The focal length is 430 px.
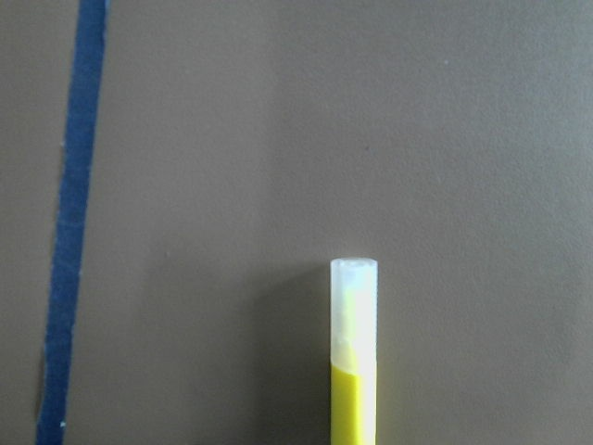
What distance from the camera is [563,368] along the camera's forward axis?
155 mm

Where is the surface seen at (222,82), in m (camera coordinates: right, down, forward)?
(-0.025, -0.046, 0.142)

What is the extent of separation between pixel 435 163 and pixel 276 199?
0.056m

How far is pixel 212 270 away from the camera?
0.491ft

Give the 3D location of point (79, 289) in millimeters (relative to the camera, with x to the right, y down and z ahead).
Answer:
(-76, 24, 150)

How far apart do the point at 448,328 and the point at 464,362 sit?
0.014 m

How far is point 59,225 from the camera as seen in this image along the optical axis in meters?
0.147

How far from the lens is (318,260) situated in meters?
0.150

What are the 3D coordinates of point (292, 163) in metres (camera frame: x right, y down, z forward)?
(-0.002, -0.020, 0.146)

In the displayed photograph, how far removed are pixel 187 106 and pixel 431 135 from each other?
0.271ft

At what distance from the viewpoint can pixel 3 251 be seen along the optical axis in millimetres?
148

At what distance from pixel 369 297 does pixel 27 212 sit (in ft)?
0.394

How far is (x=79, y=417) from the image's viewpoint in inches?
6.12

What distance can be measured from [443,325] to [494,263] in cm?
2.8

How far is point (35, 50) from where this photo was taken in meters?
0.140

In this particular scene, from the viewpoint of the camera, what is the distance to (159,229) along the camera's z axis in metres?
0.148

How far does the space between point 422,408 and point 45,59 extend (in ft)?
0.582

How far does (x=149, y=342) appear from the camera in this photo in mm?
152
